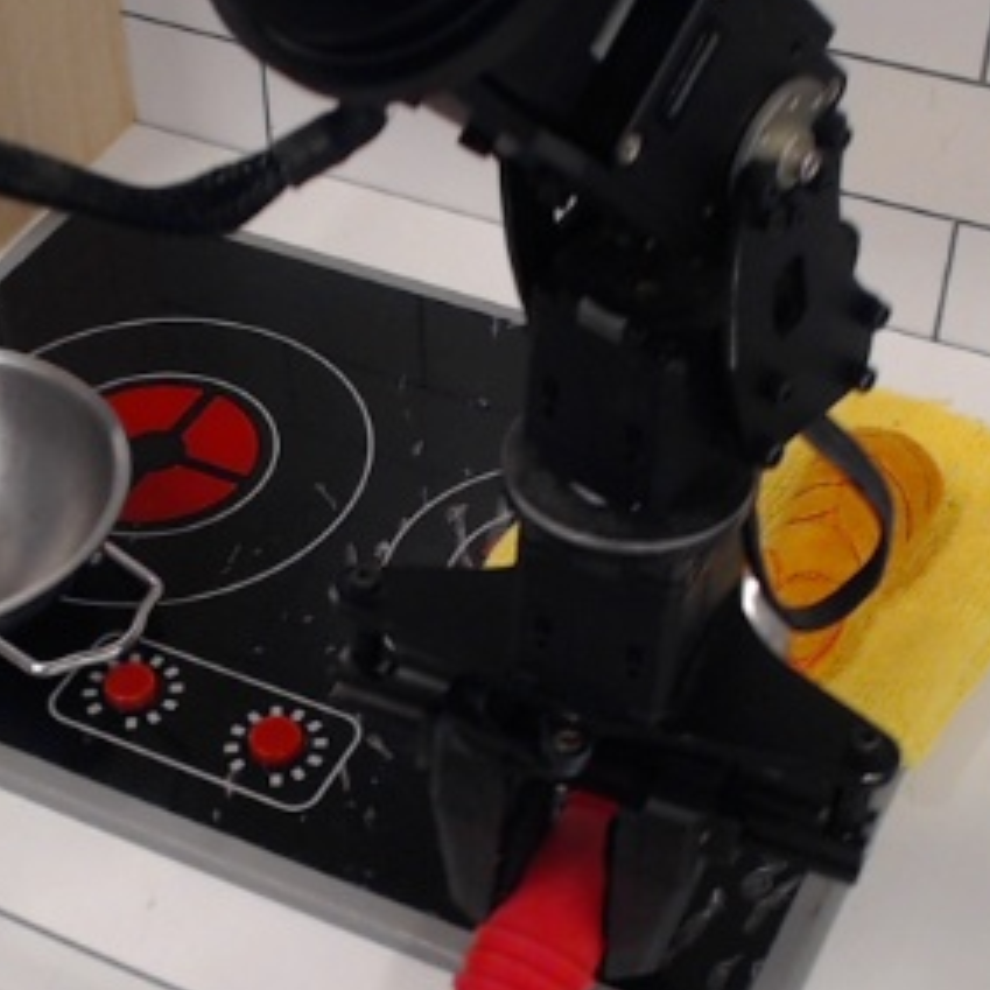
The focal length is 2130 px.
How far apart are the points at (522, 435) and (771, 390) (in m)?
0.05
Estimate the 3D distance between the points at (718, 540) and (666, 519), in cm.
1.0
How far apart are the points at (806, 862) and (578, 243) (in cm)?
11.9
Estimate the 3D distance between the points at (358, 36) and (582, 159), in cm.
4.1
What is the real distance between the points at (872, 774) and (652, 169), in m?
0.13
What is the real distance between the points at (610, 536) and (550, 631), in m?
0.03
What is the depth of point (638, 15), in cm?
25.4
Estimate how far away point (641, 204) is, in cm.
26.4
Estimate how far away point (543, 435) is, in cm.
32.7
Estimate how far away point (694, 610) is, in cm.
34.6
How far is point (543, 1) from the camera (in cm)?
21.4
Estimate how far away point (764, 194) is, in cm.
27.4
